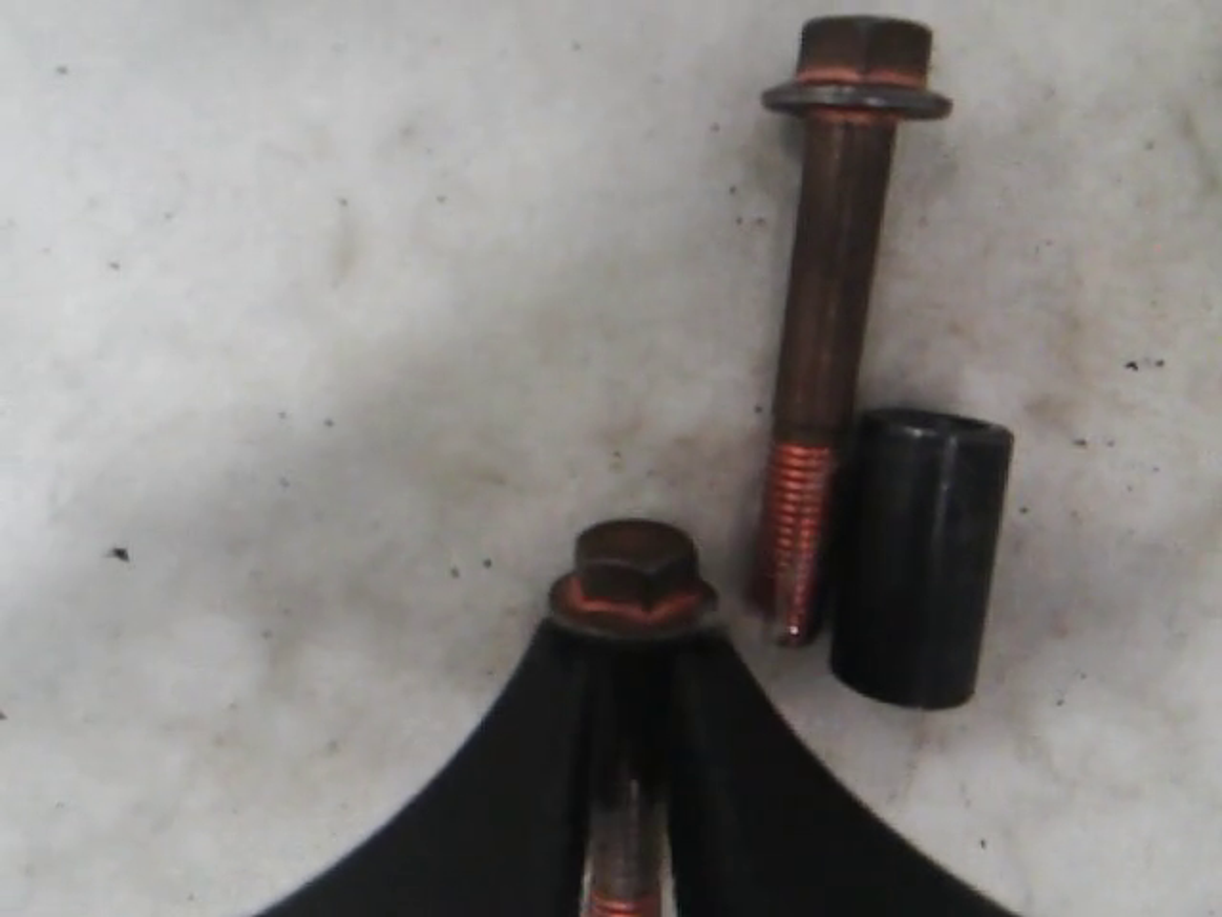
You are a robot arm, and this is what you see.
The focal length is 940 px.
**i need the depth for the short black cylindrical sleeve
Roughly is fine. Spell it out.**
four inches

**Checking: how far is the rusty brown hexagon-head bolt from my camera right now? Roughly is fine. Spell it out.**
four inches

